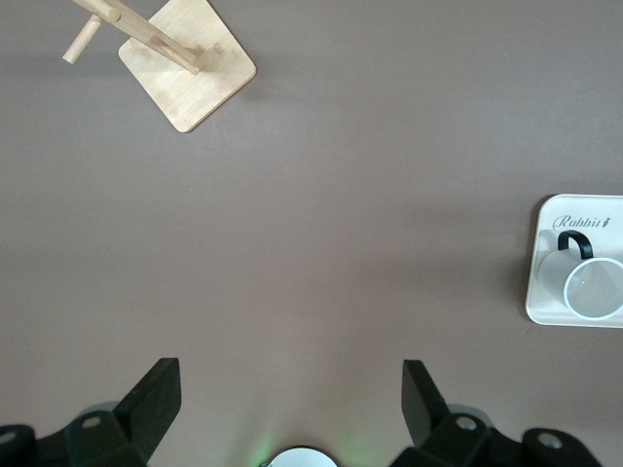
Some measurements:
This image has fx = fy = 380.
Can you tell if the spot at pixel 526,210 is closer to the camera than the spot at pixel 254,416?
yep

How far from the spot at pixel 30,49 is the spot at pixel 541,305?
93.7cm

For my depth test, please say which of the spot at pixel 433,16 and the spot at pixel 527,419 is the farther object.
the spot at pixel 527,419

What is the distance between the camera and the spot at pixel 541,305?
63.2cm

